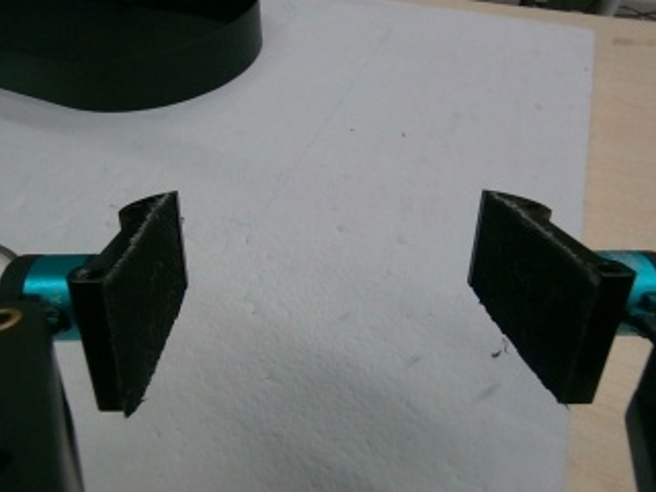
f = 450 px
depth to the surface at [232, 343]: 14.6 cm.
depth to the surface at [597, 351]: 7.7 cm.
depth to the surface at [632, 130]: 24.0 cm.
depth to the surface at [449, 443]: 12.7 cm.
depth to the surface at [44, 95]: 24.2 cm.
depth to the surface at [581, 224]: 18.7 cm.
